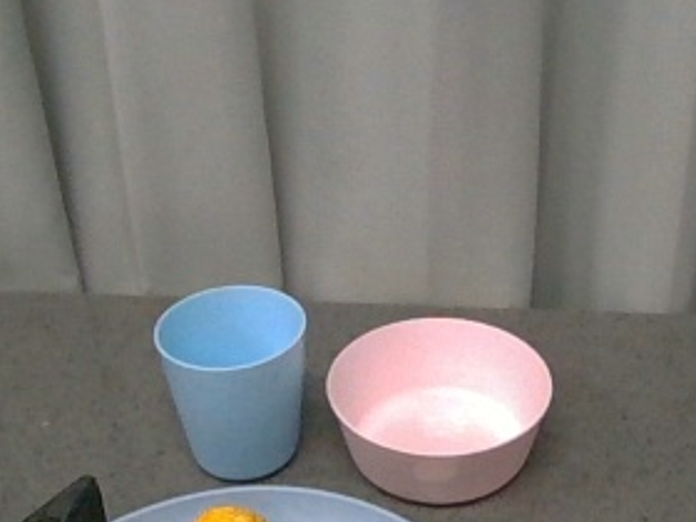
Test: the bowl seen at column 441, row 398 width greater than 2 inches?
yes
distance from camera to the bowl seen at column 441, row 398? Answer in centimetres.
58.0
